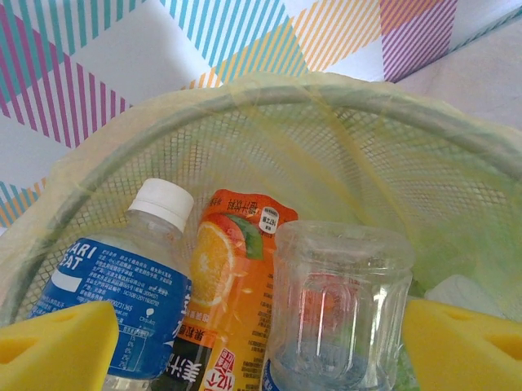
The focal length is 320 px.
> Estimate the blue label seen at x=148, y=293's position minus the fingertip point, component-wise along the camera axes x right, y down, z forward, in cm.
(-4.7, 0.6, 4.3)
